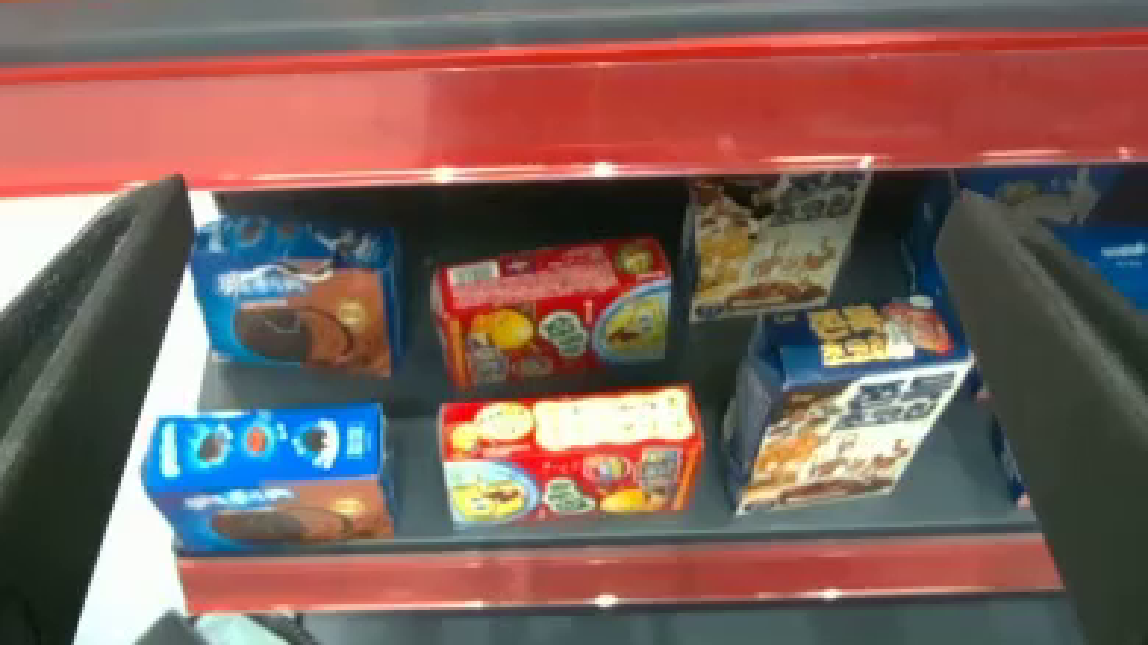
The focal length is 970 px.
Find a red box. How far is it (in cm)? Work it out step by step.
Location: (569, 455)
Endpoints: (445, 467), (703, 446)
Size in the image = sqrt((703 - 445)^2 + (467 - 446)^2) = 259 px
Real size ≈ 14.6 cm
Depth = focal length * real size / size in the image = 970 * 14.6 / 259 = 54.7 cm
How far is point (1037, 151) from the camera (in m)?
0.285
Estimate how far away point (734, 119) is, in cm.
27.7
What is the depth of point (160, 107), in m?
0.273
